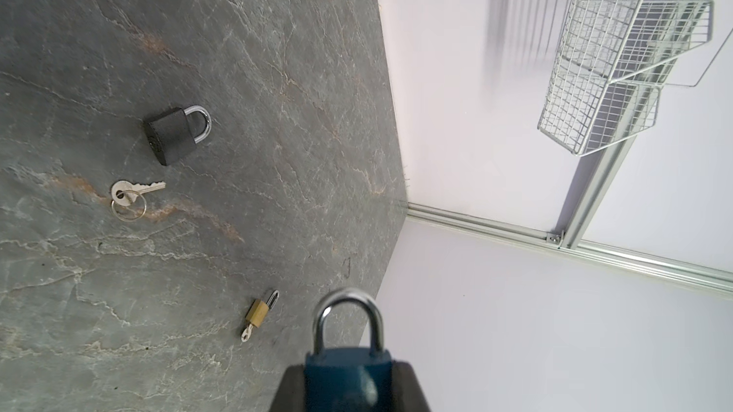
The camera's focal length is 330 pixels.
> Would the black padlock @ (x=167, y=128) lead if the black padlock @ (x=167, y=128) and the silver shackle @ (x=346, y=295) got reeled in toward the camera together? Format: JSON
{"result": "no"}
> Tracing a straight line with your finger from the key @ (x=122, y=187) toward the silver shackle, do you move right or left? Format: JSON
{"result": "right"}
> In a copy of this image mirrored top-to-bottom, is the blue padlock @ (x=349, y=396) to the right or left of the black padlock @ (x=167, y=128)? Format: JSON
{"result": "right"}
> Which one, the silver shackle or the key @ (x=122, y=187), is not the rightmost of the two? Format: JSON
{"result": "the key"}
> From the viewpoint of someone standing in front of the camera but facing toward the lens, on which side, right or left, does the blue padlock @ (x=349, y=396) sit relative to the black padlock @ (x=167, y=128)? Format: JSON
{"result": "left"}
